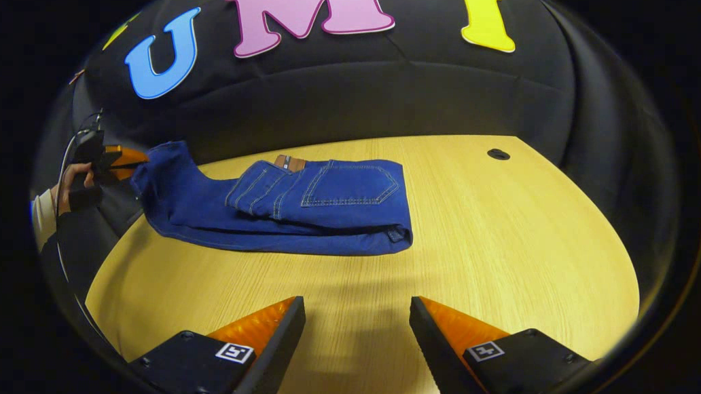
(1) The wooden table seen at (513, 249) is how far from the camera?
A: 14.3 cm B: 20.6 cm
Solution: B
(2) Is the surface at (223, 281) at less than 60 cm from the camera?
A: No B: Yes
Solution: B
(3) Is the surface at (279, 132) less than 80 cm out from the lens?
A: No B: Yes
Solution: B
(4) Which has more distance from the camera: the surface at (185, 311) or the surface at (189, 144)?
A: the surface at (185, 311) B: the surface at (189, 144)
Solution: B
(5) Is it the case that the surface at (282, 185) lies farther from the camera than the surface at (337, 104)?
A: No B: Yes
Solution: A
(6) Judging from the image, how far is the surface at (189, 144) from the wooden table seen at (513, 249)?
A: 148.3 cm B: 87.6 cm
Solution: B
(7) Depth reading at the surface at (217, 258)?
A: 28.4 cm B: 41.8 cm
Solution: A
(8) I'm wondering how far the surface at (337, 104) is from the surface at (185, 311).
A: 29.6 cm B: 15.6 cm C: 8.2 cm D: 56.2 cm
Solution: D
